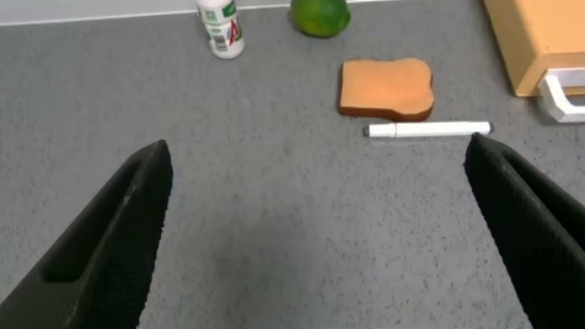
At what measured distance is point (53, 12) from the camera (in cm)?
64.4

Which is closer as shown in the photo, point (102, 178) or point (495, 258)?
point (495, 258)

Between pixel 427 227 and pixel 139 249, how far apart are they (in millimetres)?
385

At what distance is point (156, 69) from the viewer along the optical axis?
22.93 inches

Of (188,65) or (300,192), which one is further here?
(188,65)

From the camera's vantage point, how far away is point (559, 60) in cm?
44.5

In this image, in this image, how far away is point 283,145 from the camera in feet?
1.630

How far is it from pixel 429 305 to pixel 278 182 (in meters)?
0.208

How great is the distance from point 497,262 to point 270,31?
1.429 feet

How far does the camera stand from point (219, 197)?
46.8cm

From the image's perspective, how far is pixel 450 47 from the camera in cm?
55.8

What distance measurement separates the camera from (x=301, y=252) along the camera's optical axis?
0.426 metres

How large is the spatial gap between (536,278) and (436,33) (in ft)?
1.812

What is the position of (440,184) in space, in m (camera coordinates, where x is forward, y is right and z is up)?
(0.453, 0.168, -0.023)

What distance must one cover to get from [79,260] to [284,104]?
1.523ft

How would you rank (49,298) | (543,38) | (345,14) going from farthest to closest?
1. (345,14)
2. (543,38)
3. (49,298)

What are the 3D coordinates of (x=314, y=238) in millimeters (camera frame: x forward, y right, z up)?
(433, 23, -81)

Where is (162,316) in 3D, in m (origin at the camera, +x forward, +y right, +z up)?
(0.404, -0.133, -0.156)

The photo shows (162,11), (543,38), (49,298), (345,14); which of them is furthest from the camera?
(162,11)

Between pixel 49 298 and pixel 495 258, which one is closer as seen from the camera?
pixel 49 298

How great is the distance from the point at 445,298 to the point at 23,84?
0.644 m

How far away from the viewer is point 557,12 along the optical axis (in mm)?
478

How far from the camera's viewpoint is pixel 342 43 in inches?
22.77
